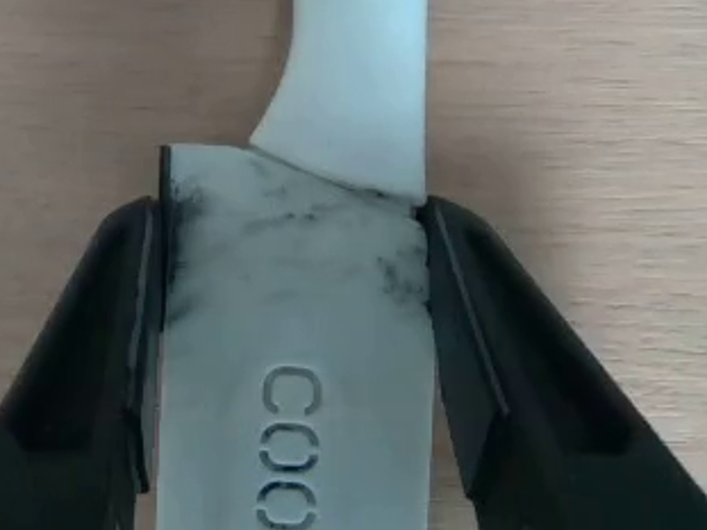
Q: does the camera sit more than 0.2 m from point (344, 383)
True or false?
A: false
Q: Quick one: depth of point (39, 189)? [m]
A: Roughly 0.123 m.
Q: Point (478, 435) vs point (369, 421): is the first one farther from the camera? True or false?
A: false
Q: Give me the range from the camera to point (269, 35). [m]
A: Its depth is about 0.131 m.
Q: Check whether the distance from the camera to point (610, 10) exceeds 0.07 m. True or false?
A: true
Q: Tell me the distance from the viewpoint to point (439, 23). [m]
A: It's roughly 0.136 m from the lens.
